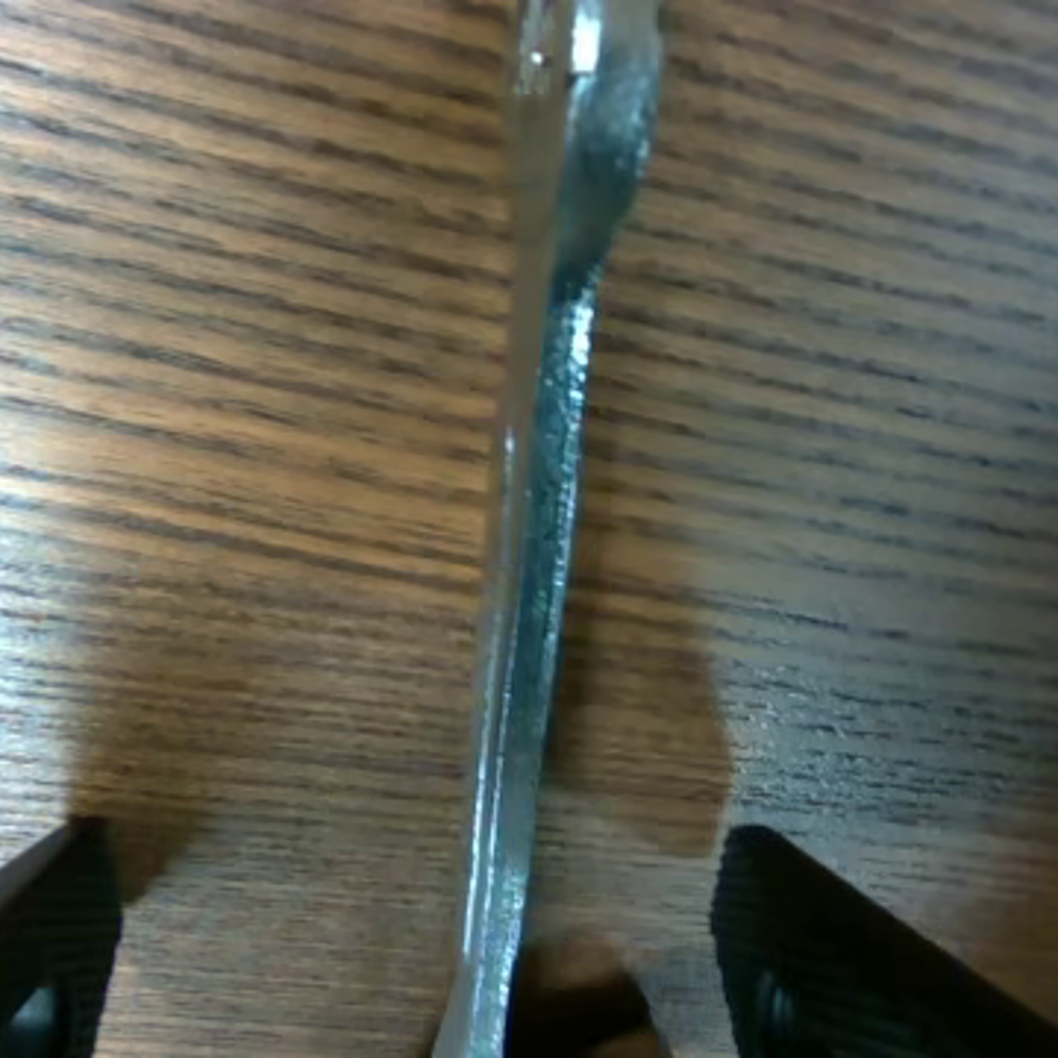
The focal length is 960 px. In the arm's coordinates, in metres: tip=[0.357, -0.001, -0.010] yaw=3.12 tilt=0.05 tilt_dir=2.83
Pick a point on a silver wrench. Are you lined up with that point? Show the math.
Silver wrench: pixel (589, 48)
Where the gripper would land: (412, 835)
Gap right in the image ≈ 0.011 m
Gap up in the image ≈ 0.073 m
Image right, in the arm's axes = (cos(yaw), sin(yaw)) = (cos(3.12), sin(3.12)) = (-1.000, 0.022)
Image up, in the arm's axes = (-sin(yaw), cos(yaw)) = (-0.022, -1.000)
Move = gap right × image right + gap up × image up = 0.011 × (-1.000, 0.022) + 0.073 × (-0.022, -1.000) = (-0.013, -0.073) m
Goal = tip + move = (0.357, -0.001) + (-0.013, -0.073) = (0.344, -0.074) m
Length of the move = √((-0.013)² + (-0.073)²) = 0.074 m
Lined up (within 0.02 m)? 0.074 ≥ 0.02, so no
